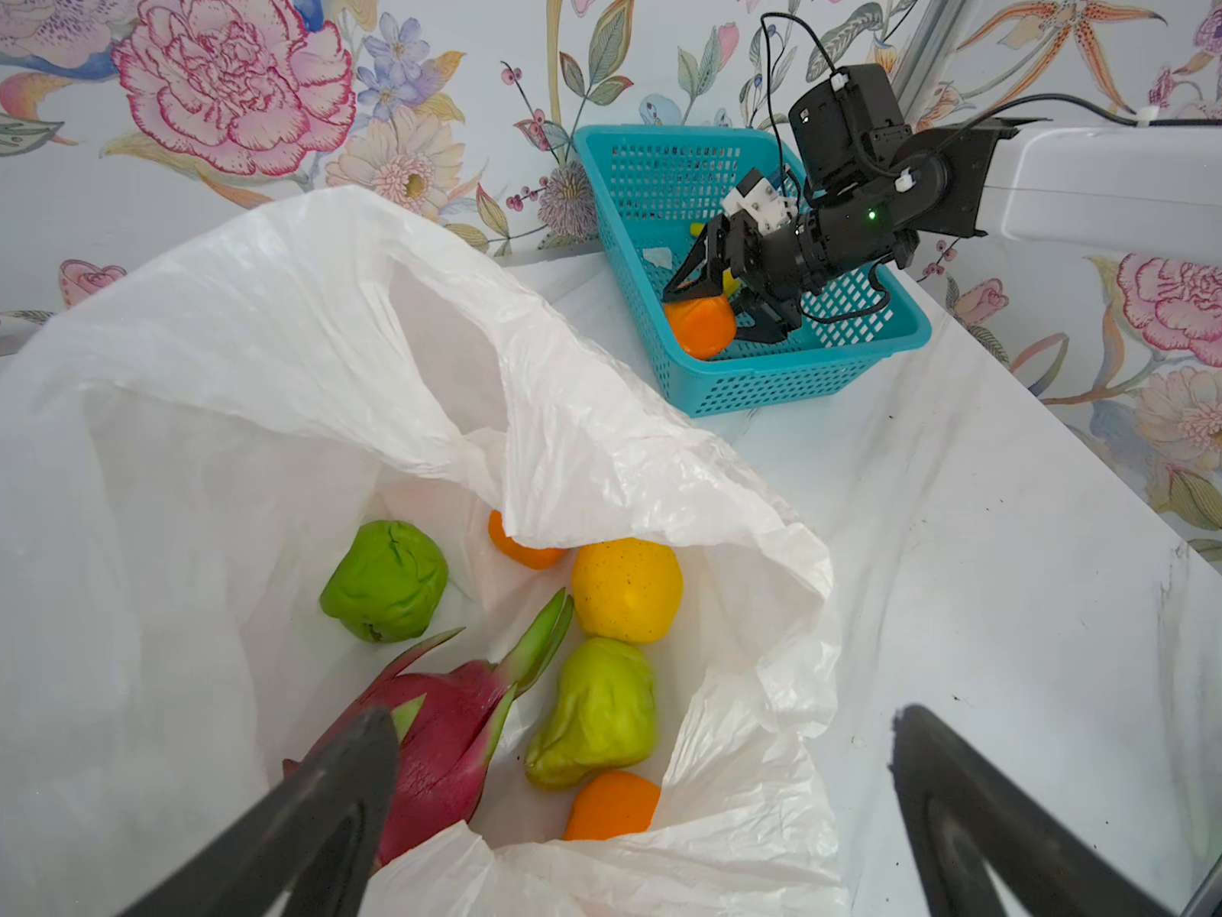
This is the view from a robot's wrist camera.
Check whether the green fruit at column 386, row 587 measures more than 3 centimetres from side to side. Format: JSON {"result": true}
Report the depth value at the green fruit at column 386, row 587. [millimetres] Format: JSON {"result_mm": 307}
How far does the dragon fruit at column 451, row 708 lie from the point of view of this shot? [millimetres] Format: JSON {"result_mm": 274}
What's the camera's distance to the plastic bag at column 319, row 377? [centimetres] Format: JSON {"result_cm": 15.3}
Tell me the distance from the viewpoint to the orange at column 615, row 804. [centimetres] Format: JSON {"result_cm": 27.0}
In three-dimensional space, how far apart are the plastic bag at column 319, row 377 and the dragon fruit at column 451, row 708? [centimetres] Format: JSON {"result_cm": 19.3}
